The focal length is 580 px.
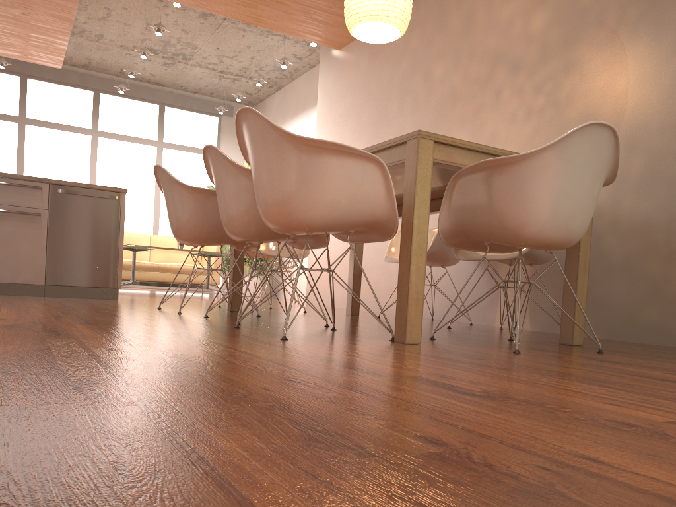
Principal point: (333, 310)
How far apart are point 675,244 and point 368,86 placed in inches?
142

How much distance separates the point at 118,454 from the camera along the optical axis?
62 cm

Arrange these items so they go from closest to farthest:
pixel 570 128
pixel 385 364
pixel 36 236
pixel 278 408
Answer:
1. pixel 278 408
2. pixel 385 364
3. pixel 570 128
4. pixel 36 236

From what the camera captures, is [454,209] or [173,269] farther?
[173,269]

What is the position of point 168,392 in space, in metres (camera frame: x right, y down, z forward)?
(-0.28, 0.14, 0.98)

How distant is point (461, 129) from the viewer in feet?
15.0

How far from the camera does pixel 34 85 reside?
880 cm

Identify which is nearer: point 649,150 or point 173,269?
point 649,150

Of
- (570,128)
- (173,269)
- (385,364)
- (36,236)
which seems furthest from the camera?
(173,269)

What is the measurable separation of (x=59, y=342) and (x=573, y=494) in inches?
56.2

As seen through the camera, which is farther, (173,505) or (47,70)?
(47,70)

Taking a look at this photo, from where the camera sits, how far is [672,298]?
10.1 ft

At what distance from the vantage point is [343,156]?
2.14 m

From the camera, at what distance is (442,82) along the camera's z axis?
478 centimetres

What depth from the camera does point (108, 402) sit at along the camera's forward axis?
0.88 meters

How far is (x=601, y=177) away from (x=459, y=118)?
2514 millimetres

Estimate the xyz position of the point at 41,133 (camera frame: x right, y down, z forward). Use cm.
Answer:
(-446, -269, 888)

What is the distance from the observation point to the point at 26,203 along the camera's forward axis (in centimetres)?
435

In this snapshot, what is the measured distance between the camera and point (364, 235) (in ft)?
8.18

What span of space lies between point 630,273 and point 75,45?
8031mm

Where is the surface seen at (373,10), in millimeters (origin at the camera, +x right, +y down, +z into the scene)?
(229, -1723, 3356)

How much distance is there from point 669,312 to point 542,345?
3.25ft

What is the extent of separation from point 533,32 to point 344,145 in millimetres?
2653
